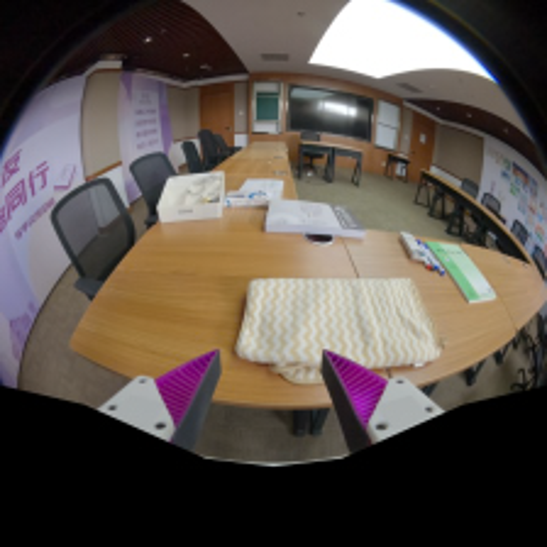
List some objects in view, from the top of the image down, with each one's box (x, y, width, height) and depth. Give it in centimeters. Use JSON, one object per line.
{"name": "wooden door", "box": [200, 83, 34, 64], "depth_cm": 406.8}
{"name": "large black screen", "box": [288, 85, 86, 54], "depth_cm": 418.9}
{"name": "whiteboard", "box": [376, 100, 24, 29], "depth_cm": 401.3}
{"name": "wooden door", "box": [408, 112, 27, 71], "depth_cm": 454.3}
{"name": "whiteboard", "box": [376, 125, 22, 24], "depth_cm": 448.6}
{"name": "black mesh chair", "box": [198, 129, 29, 42], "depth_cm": 227.1}
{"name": "black mesh chair", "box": [300, 132, 25, 39], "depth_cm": 413.6}
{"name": "black mesh chair", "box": [212, 134, 30, 22], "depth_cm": 282.8}
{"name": "black mesh chair", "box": [181, 142, 24, 31], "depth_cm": 170.7}
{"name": "black mesh chair", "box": [129, 151, 47, 79], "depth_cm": 120.6}
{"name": "white storage box", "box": [156, 171, 69, 51], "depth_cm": 63.8}
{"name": "folded striped towel", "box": [234, 278, 208, 105], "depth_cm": 31.4}

